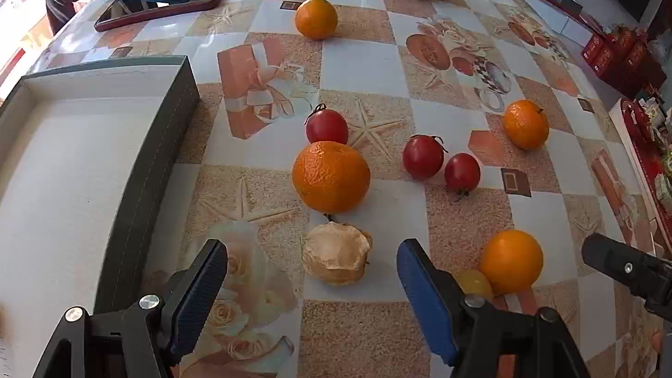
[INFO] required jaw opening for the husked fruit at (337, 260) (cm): 3
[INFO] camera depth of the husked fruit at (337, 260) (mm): 108
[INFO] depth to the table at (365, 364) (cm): 10
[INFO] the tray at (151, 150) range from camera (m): 0.12
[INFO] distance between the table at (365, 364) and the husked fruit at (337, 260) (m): 0.05
